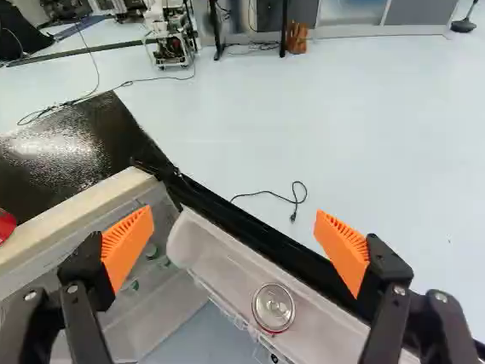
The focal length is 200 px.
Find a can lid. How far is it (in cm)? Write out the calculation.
Pixel: (274, 309)
Opposite edges: (252, 308), (294, 308)
Apparent span = 294 - 252 = 42 px
Physical span ≈ 5.3 cm
Depth = focal length · physical span / apparent span = 200 · 5.3 / 42 = 25.2 cm
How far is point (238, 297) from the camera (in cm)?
33.9
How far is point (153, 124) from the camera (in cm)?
187.9
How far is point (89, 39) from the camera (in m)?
4.094
